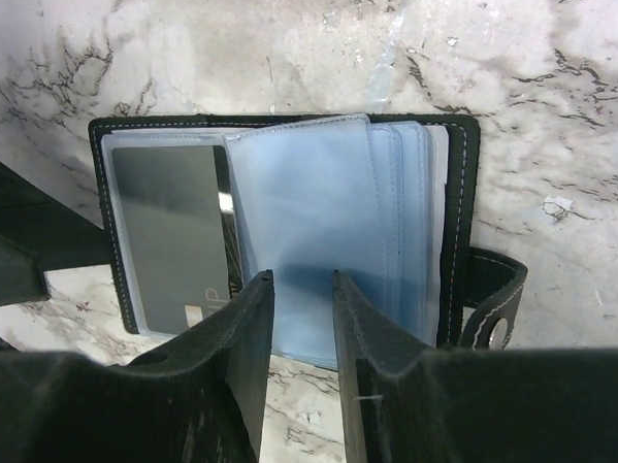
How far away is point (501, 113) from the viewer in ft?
0.38

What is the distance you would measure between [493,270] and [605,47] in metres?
0.07

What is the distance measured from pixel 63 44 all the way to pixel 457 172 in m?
0.18

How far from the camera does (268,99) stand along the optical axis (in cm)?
14.7

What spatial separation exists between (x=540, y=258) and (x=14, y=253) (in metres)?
0.16

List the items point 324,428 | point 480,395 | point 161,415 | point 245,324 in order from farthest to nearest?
point 324,428 > point 245,324 > point 161,415 > point 480,395

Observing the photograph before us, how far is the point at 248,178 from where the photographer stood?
0.15 m

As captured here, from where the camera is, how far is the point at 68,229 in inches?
7.23

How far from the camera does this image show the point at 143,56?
0.17 m

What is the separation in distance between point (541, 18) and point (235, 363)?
0.12 metres

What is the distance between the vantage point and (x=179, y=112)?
16.7cm

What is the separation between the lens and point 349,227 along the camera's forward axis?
0.470ft

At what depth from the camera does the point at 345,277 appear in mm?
135

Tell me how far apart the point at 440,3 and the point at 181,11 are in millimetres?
95

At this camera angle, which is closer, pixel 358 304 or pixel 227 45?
pixel 358 304

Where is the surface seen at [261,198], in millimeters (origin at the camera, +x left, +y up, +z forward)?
(18, 13, 155)

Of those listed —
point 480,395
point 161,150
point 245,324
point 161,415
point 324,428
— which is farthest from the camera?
point 324,428

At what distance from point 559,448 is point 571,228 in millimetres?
109

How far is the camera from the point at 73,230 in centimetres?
18.4

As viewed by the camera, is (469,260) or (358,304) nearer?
(358,304)

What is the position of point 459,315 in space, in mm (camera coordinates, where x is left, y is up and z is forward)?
(-53, -29, 140)

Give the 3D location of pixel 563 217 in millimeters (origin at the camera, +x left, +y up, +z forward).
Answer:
(-76, 4, 117)

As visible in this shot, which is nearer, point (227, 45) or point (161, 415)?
point (161, 415)
